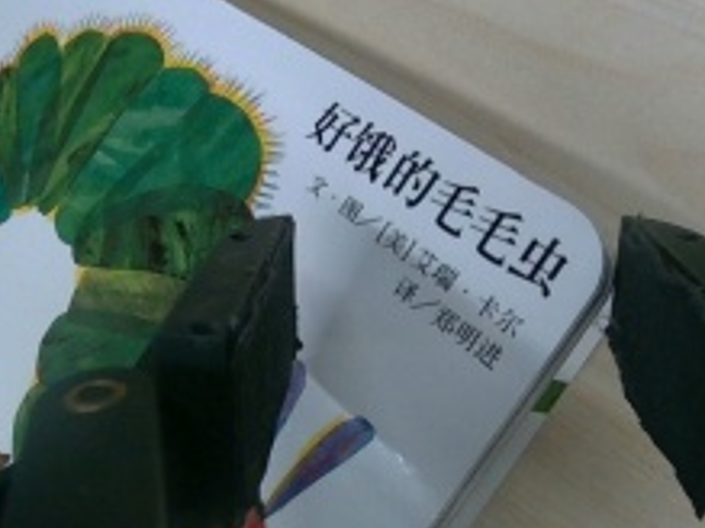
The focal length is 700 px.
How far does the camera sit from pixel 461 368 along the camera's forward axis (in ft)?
0.387

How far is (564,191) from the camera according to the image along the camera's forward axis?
16.7cm

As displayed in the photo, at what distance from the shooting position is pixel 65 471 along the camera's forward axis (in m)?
0.061

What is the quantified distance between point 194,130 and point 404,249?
66 mm

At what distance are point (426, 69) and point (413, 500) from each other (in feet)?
0.353

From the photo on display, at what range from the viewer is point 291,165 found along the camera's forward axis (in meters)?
0.154

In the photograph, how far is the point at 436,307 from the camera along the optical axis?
0.124 m

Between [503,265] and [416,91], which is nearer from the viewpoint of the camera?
[503,265]

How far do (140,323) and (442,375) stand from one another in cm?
8.0

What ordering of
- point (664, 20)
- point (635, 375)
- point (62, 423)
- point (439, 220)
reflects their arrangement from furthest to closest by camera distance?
point (664, 20)
point (439, 220)
point (635, 375)
point (62, 423)

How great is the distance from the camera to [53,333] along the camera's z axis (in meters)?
0.175

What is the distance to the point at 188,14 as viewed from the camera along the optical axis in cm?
17.3

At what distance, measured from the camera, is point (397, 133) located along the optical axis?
13.9 cm

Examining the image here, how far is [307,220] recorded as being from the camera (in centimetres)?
14.8

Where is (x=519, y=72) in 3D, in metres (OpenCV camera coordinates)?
(0.042, -0.048, 0.170)

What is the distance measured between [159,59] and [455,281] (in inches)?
3.93

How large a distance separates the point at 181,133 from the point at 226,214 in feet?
0.080

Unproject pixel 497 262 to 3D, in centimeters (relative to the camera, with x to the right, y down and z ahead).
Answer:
(2.5, 0.0, 11.9)

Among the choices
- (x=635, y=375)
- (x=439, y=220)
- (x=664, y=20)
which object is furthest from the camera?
(x=664, y=20)

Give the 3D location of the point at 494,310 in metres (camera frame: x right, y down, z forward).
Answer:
(0.024, 0.008, 0.117)

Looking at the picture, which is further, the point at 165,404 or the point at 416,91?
the point at 416,91

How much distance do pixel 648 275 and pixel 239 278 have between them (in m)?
0.054

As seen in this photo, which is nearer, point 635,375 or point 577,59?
point 635,375
